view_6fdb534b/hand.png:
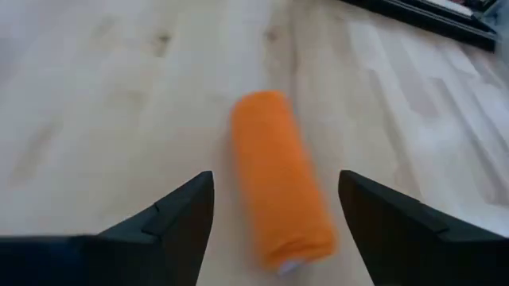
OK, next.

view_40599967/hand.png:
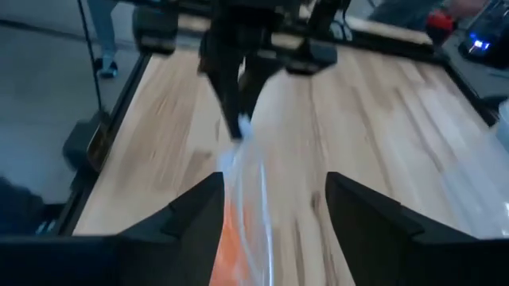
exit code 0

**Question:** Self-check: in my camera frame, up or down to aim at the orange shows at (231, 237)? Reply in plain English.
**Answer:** It's down.

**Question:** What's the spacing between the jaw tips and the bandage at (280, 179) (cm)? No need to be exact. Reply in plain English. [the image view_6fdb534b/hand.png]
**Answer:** Around 3 cm to the bandage at (280, 179).

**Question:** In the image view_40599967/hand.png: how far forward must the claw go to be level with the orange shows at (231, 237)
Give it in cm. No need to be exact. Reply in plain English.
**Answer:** Estimated 15 cm.

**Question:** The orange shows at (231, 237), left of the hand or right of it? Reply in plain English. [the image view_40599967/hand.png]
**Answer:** Confirmed: left.

